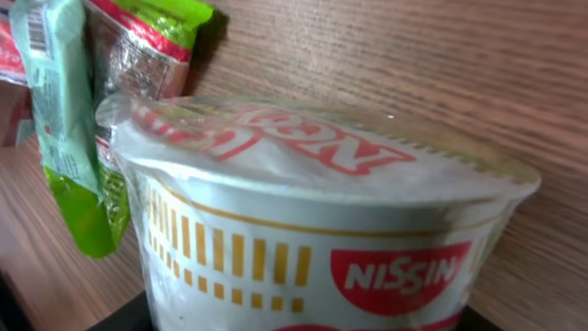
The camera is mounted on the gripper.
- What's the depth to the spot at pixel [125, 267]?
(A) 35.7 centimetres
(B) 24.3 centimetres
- B
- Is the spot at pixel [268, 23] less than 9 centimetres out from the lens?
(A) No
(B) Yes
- A
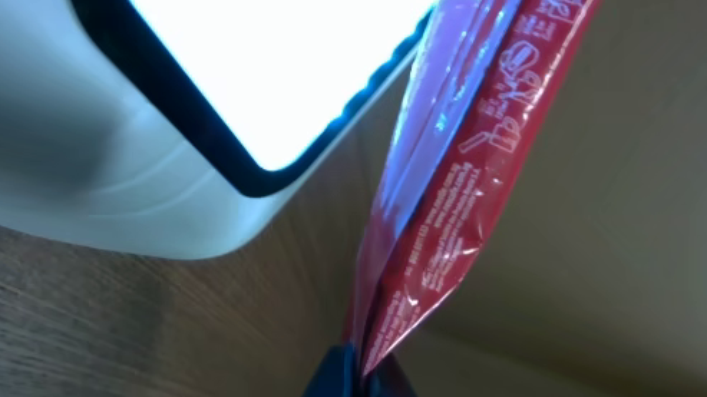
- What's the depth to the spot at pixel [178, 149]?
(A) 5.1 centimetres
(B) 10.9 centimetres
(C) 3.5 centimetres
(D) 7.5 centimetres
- D
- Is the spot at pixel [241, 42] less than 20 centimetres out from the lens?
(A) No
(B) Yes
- B
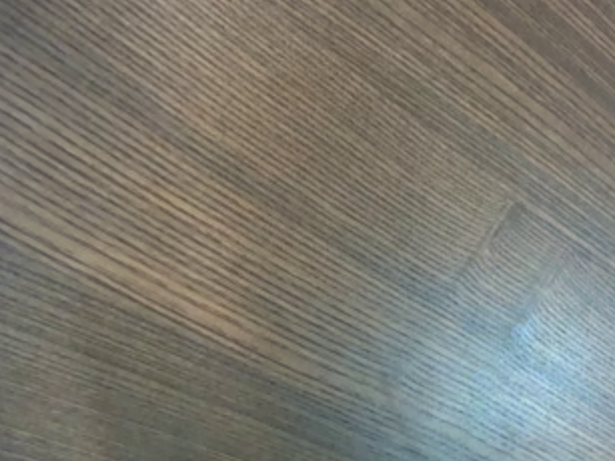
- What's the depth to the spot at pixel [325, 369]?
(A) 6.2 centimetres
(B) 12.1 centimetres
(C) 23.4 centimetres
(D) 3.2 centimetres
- C
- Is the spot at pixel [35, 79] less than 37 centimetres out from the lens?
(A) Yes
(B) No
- A
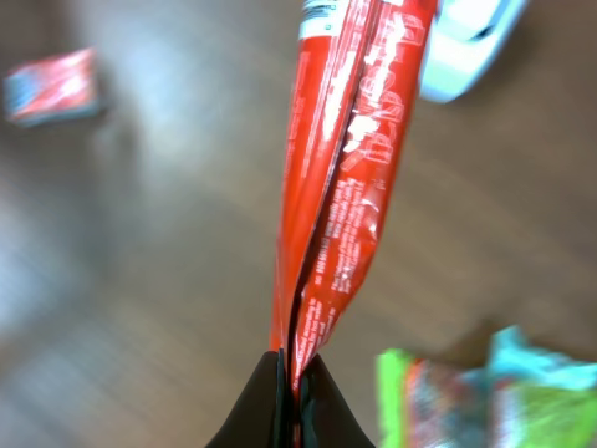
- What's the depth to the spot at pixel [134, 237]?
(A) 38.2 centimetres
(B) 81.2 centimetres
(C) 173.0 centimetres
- A
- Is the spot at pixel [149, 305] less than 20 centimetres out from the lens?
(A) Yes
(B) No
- B
